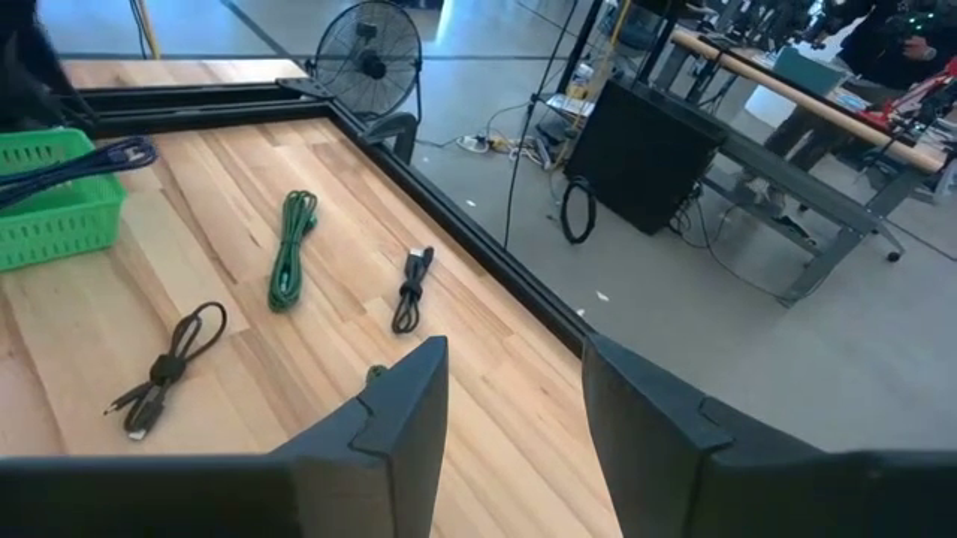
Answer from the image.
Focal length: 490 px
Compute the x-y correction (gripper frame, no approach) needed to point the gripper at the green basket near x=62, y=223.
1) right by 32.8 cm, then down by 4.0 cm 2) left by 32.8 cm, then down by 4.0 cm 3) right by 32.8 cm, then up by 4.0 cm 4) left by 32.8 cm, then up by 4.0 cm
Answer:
2) left by 32.8 cm, then down by 4.0 cm
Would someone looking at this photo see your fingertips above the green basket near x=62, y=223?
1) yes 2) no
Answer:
2) no
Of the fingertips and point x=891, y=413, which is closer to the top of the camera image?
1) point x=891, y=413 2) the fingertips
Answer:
2) the fingertips
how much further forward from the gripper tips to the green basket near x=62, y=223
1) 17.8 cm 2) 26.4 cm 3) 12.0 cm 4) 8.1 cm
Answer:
2) 26.4 cm
